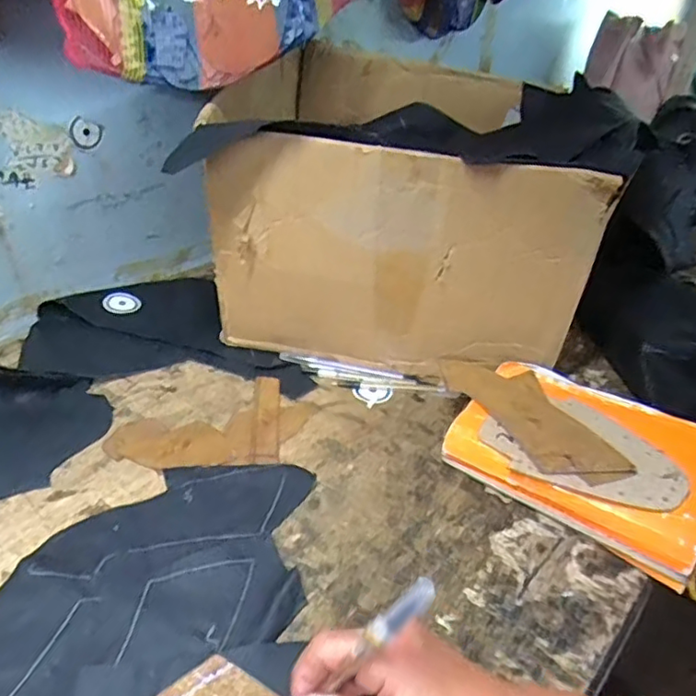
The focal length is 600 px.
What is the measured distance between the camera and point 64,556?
425 mm

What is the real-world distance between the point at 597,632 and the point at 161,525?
0.317 metres

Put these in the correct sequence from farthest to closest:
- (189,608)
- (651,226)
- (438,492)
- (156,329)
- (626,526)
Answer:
(651,226)
(156,329)
(438,492)
(626,526)
(189,608)

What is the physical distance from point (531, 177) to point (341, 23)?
561mm

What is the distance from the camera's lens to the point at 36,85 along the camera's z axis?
585 mm

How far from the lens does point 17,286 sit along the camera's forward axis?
25.45 inches

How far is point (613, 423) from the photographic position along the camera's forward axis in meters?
0.503

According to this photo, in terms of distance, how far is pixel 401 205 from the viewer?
50.2 centimetres

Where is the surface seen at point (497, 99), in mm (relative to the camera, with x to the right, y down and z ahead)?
(191, -316, 768)

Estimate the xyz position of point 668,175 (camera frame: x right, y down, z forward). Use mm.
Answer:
(435, -234, 818)

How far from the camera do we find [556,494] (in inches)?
18.37

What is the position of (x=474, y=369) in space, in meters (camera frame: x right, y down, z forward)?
(0.118, 0.020, 0.564)

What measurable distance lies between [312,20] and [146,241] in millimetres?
331

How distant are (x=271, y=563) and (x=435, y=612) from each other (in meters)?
0.119

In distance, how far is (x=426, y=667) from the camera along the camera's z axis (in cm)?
28.9

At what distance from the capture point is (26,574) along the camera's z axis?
413 millimetres

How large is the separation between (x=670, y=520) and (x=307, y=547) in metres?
0.261

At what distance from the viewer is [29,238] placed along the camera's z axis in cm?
63.6

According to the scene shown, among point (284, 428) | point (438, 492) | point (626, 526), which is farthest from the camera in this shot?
point (284, 428)

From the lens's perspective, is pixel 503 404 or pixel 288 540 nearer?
pixel 288 540

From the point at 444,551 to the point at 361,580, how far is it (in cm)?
6.9

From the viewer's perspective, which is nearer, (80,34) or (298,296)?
(80,34)

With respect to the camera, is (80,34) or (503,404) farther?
(503,404)
